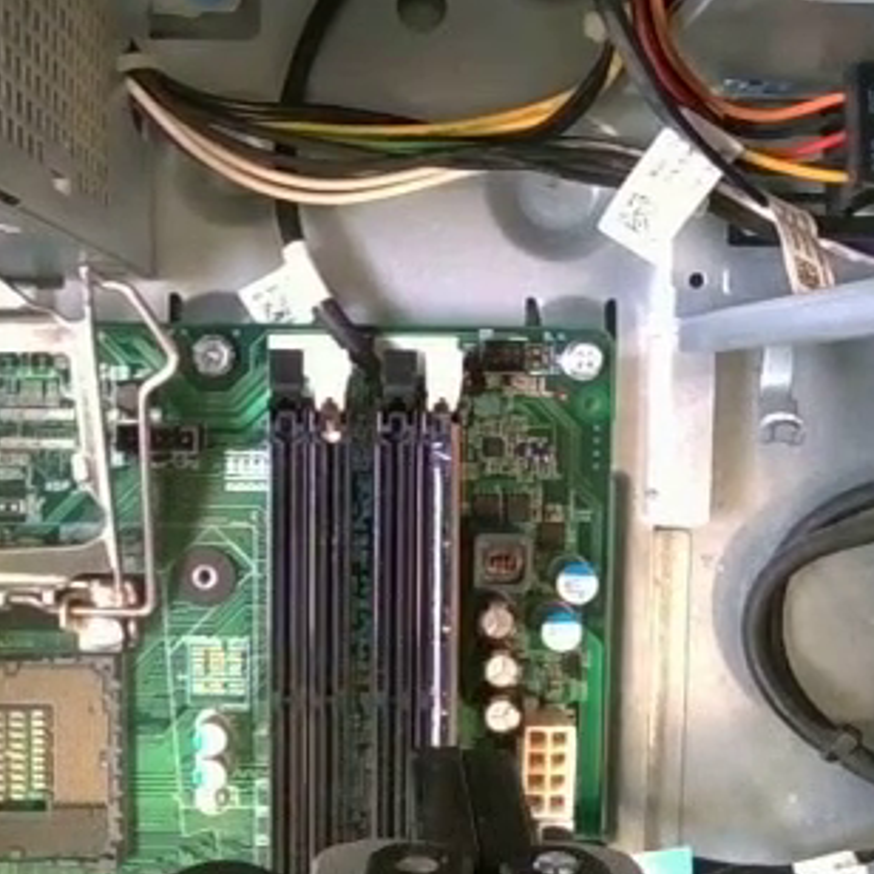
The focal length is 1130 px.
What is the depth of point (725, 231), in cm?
22.5
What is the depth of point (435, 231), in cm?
22.9
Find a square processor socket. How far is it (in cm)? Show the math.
Position in the image: (18, 764)
Edge pixels: (17, 665), (17, 855)
Apparent size = 855 - 665 = 190 px
Actual size ≈ 3.9 cm
Depth = focal length * actual size / apparent size = 1130 * 3.9 / 190 = 23.2 cm
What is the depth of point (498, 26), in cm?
22.6
